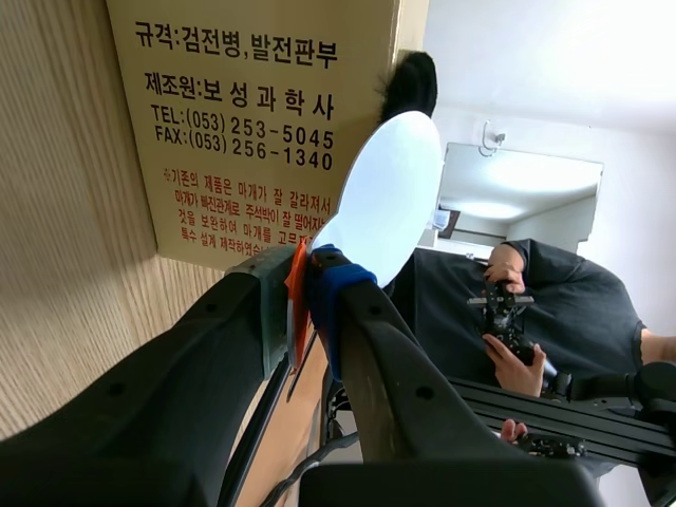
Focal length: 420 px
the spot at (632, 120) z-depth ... 8 feet.
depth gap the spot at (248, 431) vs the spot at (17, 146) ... 1 foot.
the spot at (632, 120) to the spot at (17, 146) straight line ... 10 feet.
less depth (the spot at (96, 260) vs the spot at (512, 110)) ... The spot at (96, 260).
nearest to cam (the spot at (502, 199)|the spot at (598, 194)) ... The spot at (598, 194).
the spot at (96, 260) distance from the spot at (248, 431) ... 1 foot.
